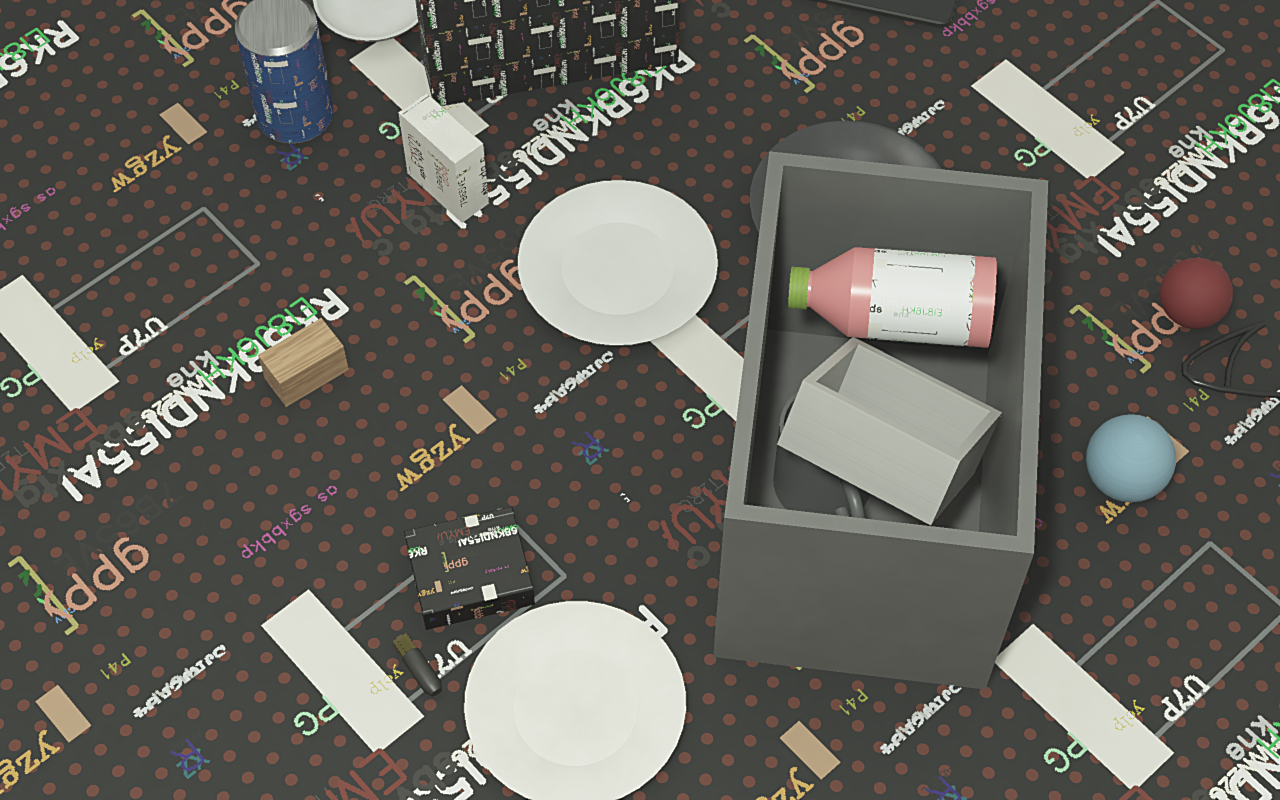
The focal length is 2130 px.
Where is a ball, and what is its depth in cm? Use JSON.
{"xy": [1131, 458], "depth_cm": 158.6}
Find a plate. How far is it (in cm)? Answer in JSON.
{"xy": [617, 262], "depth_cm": 174.6}
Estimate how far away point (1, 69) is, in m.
1.853
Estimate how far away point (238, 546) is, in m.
1.616
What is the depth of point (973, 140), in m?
1.816
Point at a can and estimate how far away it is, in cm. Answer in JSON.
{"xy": [285, 69], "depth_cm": 172.6}
